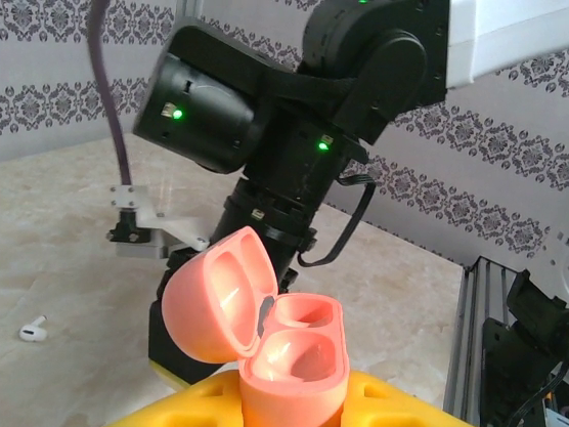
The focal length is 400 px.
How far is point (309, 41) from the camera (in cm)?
23.6
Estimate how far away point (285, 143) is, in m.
0.24
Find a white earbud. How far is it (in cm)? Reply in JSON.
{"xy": [31, 332], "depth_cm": 36.7}
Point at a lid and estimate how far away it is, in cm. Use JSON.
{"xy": [217, 301], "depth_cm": 6.9}
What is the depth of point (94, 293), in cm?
44.1
